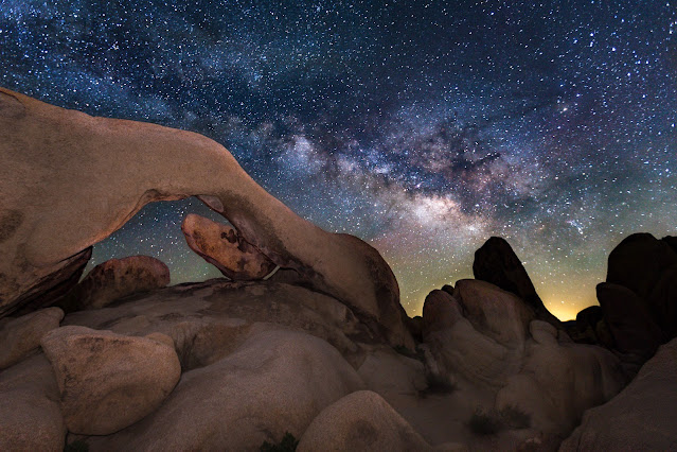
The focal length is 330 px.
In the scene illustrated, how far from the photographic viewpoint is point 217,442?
527 cm

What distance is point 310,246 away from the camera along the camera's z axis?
11.1 m

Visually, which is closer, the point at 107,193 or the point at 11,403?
the point at 11,403

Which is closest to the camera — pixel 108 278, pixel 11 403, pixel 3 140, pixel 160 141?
pixel 11 403

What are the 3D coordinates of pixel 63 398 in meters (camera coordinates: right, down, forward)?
(-4.67, 2.92, 5.57)

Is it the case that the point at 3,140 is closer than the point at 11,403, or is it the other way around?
the point at 11,403

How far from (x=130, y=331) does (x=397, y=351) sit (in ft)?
26.6

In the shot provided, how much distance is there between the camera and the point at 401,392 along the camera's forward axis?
9211 mm

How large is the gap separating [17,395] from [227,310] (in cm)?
512

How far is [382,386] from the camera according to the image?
918cm

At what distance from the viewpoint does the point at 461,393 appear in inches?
371

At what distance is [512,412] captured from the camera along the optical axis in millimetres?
8102

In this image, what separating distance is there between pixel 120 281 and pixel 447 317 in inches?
450

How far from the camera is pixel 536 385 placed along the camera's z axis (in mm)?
8703

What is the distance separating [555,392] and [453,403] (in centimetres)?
259

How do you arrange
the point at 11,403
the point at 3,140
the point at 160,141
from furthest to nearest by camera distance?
the point at 160,141, the point at 3,140, the point at 11,403

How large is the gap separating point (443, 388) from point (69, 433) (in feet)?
28.7

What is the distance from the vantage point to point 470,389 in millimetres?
9562

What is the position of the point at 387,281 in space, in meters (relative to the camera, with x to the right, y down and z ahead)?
(1.87, 2.14, 12.62)

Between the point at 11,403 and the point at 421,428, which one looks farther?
the point at 421,428

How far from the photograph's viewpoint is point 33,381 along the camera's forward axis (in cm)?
579

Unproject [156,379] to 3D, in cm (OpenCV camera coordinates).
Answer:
(-343, 288, 618)

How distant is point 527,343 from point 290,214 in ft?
27.9
